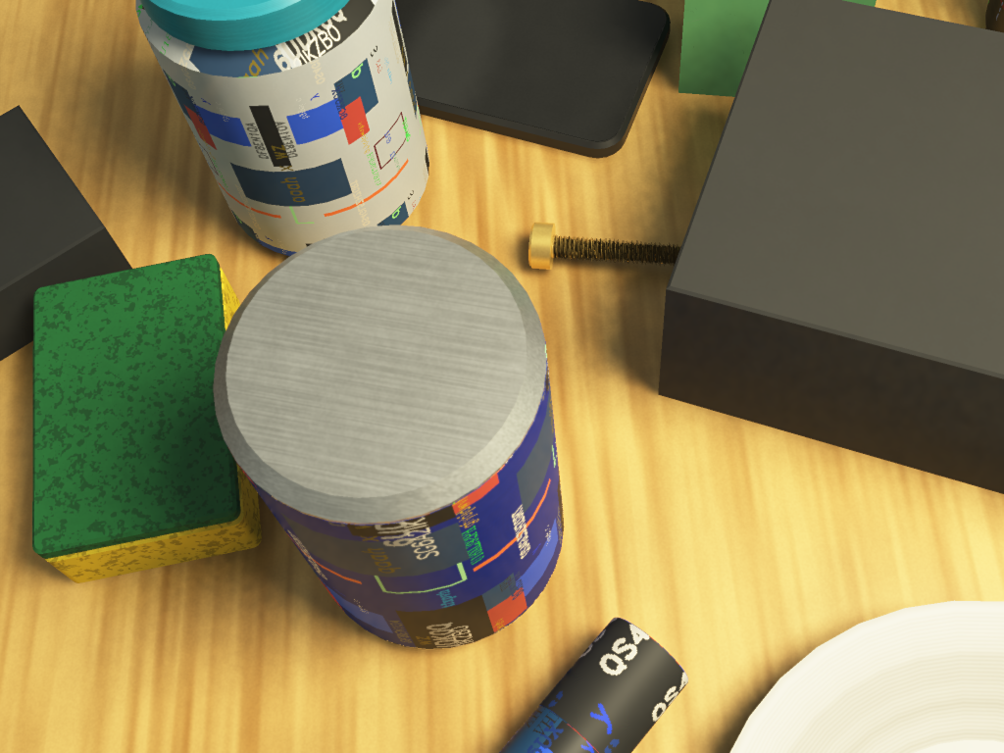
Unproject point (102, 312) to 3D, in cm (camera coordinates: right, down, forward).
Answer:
(-12.3, -2.0, 36.6)

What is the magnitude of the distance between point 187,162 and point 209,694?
0.631ft

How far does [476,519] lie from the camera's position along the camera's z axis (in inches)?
10.25

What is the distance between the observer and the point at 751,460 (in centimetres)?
35.8

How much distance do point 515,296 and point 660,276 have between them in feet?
0.449

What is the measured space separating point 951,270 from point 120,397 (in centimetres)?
23.6

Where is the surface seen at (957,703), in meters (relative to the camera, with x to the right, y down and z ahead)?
(0.120, 0.086, 0.313)

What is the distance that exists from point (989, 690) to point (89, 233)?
0.297 meters

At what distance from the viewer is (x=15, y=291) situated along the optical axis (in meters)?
0.377

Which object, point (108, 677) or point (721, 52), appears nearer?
point (108, 677)

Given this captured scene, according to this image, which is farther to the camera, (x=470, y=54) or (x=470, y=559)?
(x=470, y=54)

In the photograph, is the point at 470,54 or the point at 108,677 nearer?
the point at 108,677

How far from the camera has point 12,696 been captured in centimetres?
34.4

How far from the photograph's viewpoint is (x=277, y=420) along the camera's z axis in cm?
25.4

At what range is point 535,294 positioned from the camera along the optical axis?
0.391 m

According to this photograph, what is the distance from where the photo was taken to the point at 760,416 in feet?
1.174

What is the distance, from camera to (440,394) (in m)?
0.253
